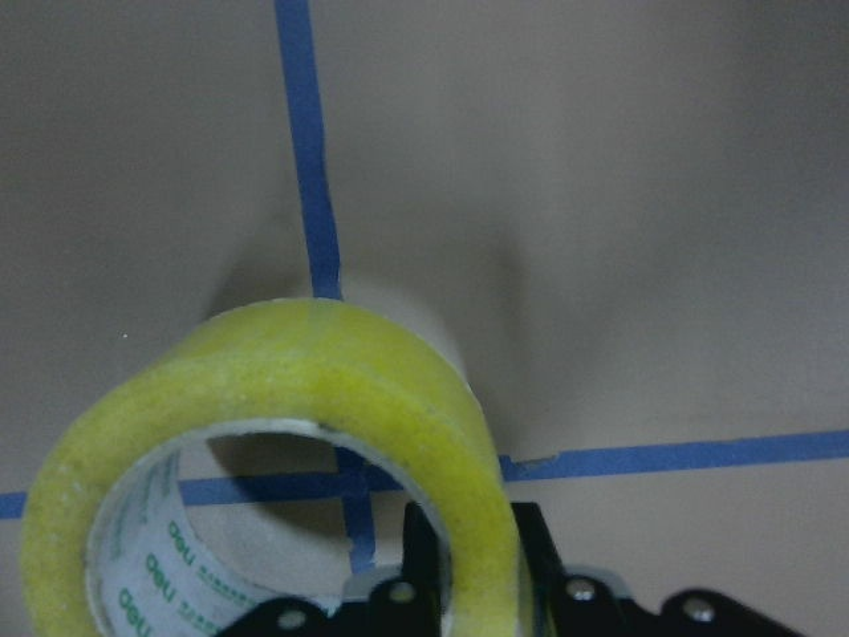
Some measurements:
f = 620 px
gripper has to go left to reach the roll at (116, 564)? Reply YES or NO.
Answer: YES
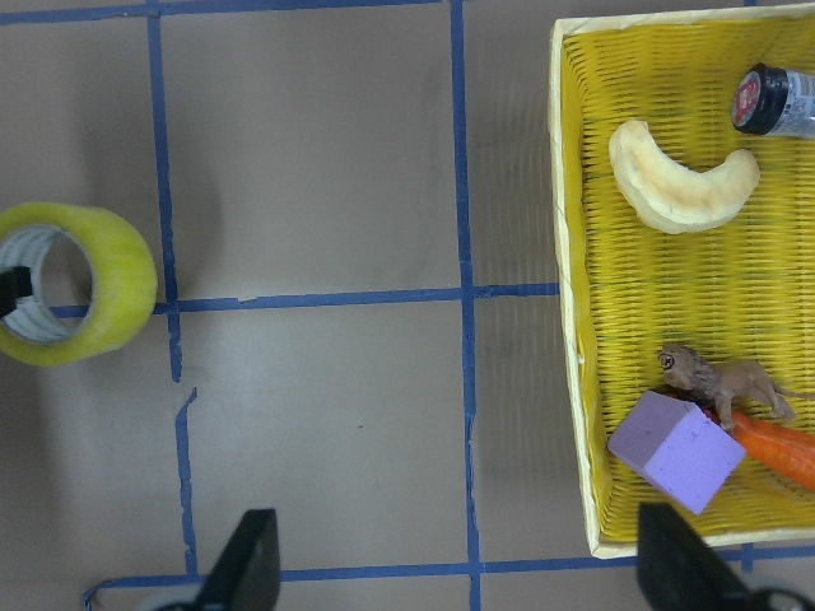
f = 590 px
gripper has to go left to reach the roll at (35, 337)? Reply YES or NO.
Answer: YES
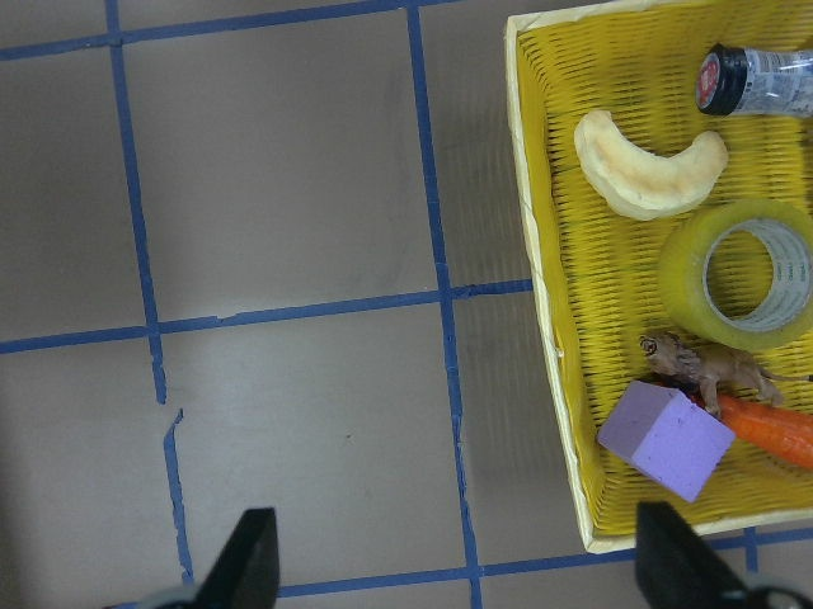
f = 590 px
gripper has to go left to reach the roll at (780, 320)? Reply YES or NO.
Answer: NO
